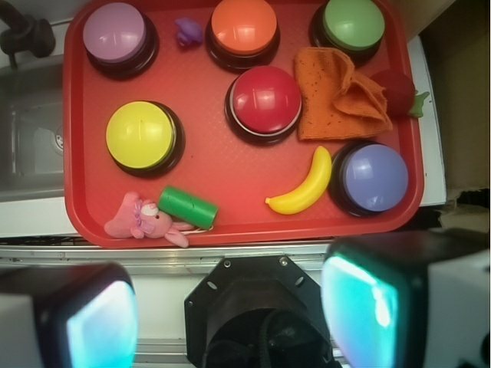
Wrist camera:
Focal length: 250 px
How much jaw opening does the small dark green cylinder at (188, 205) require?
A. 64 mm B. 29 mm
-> B.
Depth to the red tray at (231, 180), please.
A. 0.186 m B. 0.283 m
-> B.
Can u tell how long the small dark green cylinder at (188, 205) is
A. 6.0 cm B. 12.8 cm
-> A.
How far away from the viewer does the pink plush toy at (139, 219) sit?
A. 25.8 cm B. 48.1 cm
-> A.
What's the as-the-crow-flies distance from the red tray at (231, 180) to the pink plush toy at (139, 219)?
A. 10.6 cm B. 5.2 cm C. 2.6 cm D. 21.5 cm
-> A.
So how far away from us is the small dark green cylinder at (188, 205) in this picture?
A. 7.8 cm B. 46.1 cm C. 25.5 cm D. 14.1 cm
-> C.
